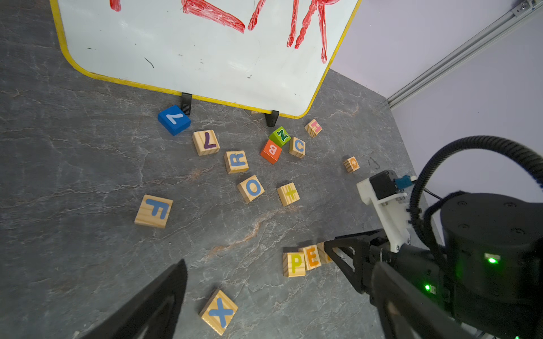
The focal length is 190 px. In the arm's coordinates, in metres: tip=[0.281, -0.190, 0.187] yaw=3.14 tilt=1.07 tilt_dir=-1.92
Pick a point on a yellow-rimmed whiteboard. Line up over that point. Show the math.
Yellow-rimmed whiteboard: at (205, 58)
Going straight down, the gripper lands at: (197, 278)
Offset right in the picture ~ -0.050 m, after correcting for the viewing angle (in raw pixels, the point is right of the landing spot)
Offset up in the picture ~ 0.251 m
Picture right, in the arm's axes = (cos(yaw), sin(yaw)) = (cos(3.14), sin(3.14)) = (-1.000, 0.002)
Picture up, in the arm's axes = (-sin(yaw), cos(yaw)) = (-0.002, -1.000)
Move = offset right * picture right + offset up * picture up = -0.050 * (-1.000, 0.002) + 0.251 * (-0.002, -1.000) = (0.049, -0.251) m
Target = tip + move = (0.281, -0.190) + (0.049, -0.251) = (0.330, -0.441) m
Distance to move = sqrt(0.049**2 + (-0.251)**2) = 0.256 m
Lined up to begin with (within 0.02 m)? 0.256 >= 0.02, so no
